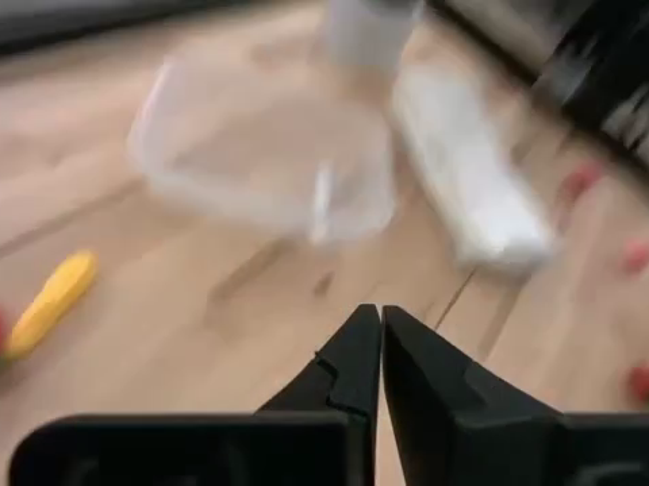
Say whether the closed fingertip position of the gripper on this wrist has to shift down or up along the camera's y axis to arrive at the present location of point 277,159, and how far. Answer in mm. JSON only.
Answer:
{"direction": "up", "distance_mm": 87}

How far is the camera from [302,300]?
0.29 m

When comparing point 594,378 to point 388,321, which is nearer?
point 388,321

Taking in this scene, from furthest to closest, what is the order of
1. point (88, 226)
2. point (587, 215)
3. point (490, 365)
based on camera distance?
point (587, 215) > point (490, 365) > point (88, 226)

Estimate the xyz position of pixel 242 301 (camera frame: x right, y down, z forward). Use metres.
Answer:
(-0.052, 0.037, 0.280)

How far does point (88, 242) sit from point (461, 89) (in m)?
0.38

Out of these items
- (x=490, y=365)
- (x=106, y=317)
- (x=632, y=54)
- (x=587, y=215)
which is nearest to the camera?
(x=106, y=317)

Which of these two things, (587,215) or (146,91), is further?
(587,215)

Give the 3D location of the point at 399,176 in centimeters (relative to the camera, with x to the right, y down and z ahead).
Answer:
(6.9, -6.1, 39.8)

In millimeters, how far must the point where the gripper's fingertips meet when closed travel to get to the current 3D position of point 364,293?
208

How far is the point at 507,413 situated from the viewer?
56 mm

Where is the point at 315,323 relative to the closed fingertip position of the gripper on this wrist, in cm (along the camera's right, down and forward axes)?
(-2.0, 3.3, 18.0)

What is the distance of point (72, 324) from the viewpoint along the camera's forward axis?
23.9 centimetres

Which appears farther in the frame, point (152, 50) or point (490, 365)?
point (152, 50)

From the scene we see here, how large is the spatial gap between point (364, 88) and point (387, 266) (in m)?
0.21

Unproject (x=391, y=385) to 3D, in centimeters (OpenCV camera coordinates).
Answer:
(1.4, 3.0, 9.0)

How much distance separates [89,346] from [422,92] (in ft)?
1.19

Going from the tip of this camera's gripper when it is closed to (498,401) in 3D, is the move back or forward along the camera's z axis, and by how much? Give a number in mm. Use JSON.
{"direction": "back", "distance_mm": 50}

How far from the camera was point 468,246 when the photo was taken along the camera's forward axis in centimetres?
36.2

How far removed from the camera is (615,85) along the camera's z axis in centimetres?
54.5

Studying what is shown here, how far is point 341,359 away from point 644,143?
2.269 feet

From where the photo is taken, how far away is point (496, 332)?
0.34 meters

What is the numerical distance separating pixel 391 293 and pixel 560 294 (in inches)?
6.97

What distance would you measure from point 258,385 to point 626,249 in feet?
1.41

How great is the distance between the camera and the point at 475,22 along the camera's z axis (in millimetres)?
621

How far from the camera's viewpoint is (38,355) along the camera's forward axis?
226 mm

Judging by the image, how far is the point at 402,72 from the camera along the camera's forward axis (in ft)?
1.52
